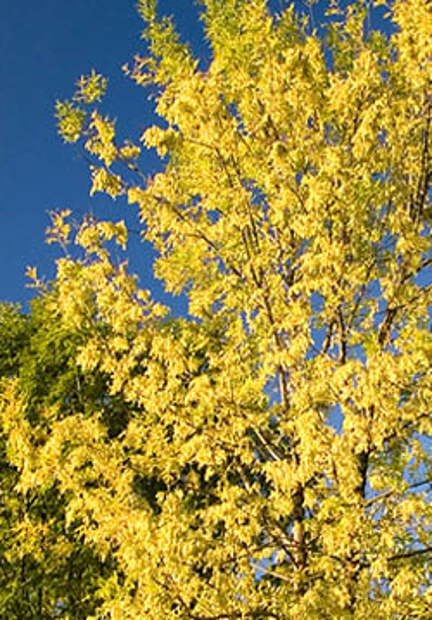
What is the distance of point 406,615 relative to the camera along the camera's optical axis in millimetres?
9227

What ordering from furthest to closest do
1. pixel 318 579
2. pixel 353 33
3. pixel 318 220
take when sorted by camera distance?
pixel 353 33 > pixel 318 220 > pixel 318 579

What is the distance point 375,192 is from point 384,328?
1.61 meters

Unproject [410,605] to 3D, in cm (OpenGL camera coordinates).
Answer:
(187, -283, -895)

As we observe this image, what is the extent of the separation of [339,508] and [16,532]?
7.73 m

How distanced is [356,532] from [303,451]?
3.20ft

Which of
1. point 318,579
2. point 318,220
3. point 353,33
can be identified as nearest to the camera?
point 318,579

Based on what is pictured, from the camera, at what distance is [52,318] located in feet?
59.3

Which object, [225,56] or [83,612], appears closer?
[225,56]

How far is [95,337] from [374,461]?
11.8 ft

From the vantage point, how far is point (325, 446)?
31.5ft

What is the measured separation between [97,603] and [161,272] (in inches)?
231

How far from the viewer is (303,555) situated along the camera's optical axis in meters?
10.5

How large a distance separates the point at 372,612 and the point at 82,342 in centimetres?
920

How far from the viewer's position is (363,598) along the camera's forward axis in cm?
929

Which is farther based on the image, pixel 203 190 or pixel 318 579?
pixel 203 190

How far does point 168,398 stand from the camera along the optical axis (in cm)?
1092

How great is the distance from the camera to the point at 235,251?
12.3 m

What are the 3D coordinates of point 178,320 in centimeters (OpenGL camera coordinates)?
(-48, -15, -1306)

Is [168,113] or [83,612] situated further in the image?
[83,612]

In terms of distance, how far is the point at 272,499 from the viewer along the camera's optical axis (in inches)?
403

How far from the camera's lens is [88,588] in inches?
608

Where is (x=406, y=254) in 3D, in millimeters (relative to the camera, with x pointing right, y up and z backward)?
(2254, 649, -11495)
